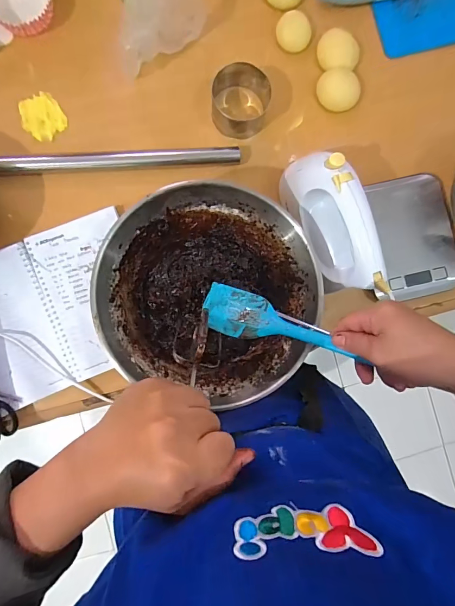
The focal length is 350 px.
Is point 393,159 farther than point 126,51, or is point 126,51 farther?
point 393,159

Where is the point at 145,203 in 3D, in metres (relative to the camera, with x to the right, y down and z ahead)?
(-0.094, -0.114, 0.408)

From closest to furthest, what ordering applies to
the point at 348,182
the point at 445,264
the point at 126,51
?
1. the point at 348,182
2. the point at 126,51
3. the point at 445,264

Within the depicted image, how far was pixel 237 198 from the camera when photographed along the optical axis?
436mm

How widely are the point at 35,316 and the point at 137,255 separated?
0.170 meters

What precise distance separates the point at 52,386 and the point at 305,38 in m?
0.621

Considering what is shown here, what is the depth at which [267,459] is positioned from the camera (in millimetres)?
271

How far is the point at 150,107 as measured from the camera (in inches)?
20.99

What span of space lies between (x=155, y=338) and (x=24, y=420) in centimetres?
21.3

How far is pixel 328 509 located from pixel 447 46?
0.680 metres

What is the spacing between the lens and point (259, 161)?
52.3 centimetres

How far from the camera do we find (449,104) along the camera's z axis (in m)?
0.531

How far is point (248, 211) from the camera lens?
17.82 inches

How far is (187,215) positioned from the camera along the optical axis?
18.29 inches

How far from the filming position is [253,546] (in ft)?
0.568

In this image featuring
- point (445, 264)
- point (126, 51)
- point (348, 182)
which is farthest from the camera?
point (445, 264)

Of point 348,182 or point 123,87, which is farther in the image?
point 123,87

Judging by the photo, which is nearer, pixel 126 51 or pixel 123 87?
pixel 126 51

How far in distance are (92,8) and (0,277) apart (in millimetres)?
399

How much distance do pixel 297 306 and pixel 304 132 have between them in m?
0.272

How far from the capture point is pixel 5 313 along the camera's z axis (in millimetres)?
490

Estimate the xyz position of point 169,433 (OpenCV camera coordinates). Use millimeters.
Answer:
(-34, 76, 207)

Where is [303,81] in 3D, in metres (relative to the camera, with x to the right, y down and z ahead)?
(0.113, -0.331, 0.527)
